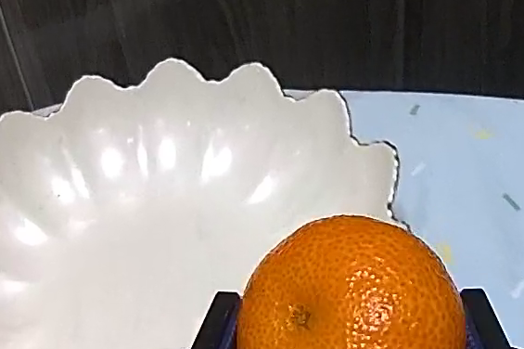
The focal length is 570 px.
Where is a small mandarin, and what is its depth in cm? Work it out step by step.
Location: (351, 313)
Edges: (236, 335), (464, 335)
Size in pixels = 464 - 236 = 228 px
True size ≈ 4.0 cm
Distance = focal length * true size / size in pixels = 570 * 4.0 / 228 = 10.0 cm
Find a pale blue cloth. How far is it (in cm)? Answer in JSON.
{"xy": [522, 196], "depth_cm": 36.4}
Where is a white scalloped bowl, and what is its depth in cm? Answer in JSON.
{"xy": [69, 259], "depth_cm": 32.4}
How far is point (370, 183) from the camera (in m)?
0.305
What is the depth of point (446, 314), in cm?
9.6
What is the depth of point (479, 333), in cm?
9.6
